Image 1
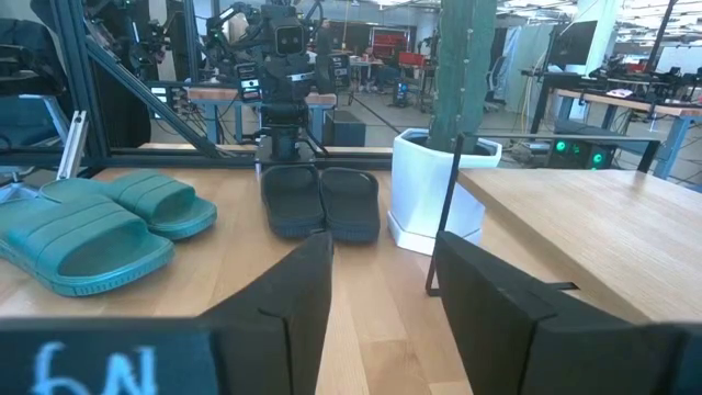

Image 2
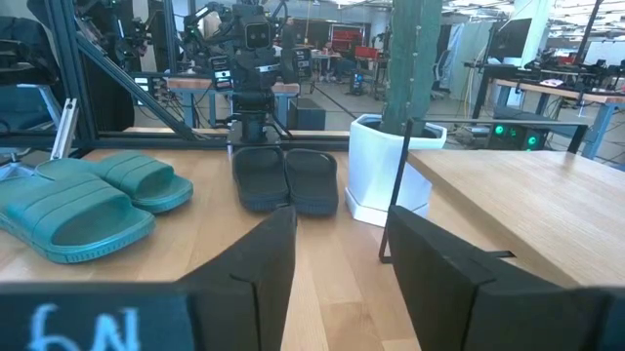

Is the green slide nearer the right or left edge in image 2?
left
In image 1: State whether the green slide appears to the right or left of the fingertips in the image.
left
